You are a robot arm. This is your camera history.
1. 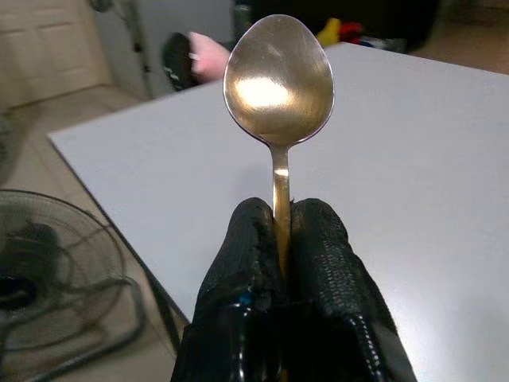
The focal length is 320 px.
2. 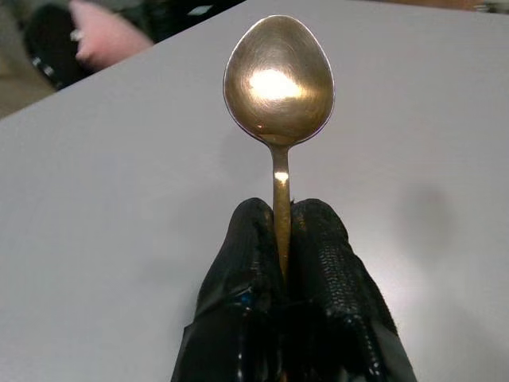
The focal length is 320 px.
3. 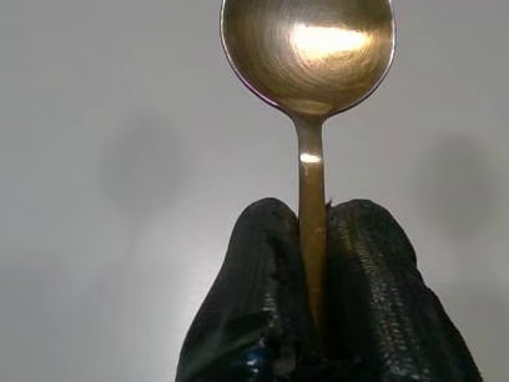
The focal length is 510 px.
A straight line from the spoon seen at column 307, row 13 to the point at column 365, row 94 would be 0.024 metres long.
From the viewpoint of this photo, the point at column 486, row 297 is 0.197 metres away.
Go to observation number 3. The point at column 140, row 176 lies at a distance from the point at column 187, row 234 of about 0.044 metres.
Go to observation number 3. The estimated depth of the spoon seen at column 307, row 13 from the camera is 0.120 metres.
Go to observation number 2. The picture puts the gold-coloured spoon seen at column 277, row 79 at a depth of 0.118 metres.
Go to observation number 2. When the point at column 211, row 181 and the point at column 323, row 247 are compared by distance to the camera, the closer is the point at column 323, row 247.
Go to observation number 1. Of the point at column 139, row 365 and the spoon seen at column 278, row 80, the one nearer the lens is the spoon seen at column 278, row 80.
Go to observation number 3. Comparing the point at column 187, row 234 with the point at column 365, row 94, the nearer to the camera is the point at column 365, row 94.
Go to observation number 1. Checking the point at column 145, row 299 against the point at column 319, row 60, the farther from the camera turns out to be the point at column 145, row 299.
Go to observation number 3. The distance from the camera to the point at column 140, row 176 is 0.253 metres.
